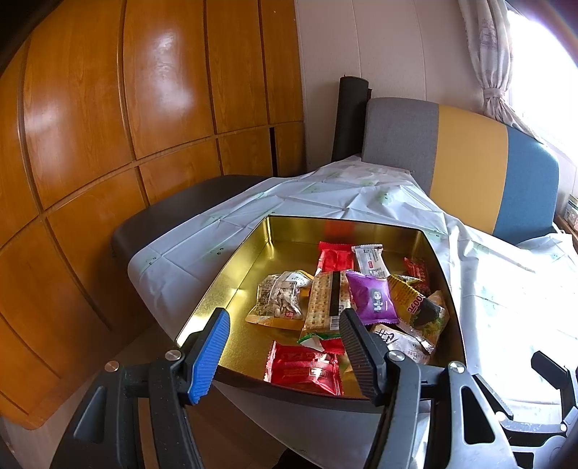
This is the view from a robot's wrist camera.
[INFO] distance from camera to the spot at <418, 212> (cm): 46.0
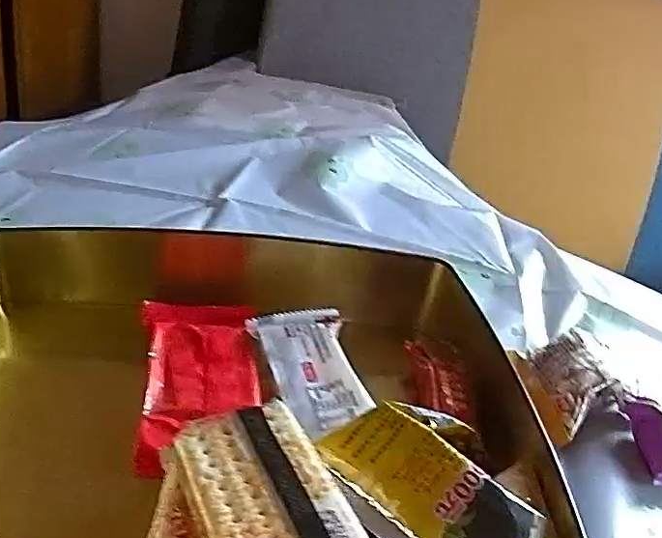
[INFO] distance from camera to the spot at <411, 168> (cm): 60.9
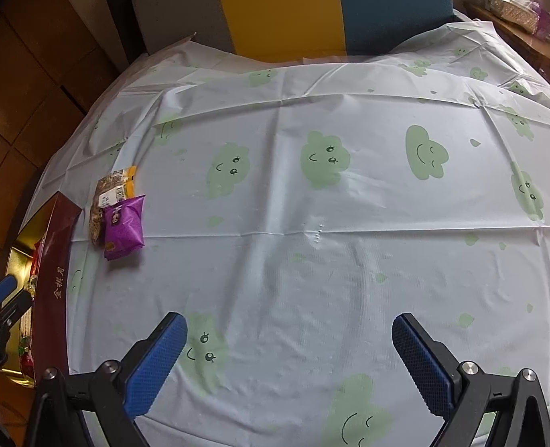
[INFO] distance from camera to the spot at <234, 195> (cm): 21.6
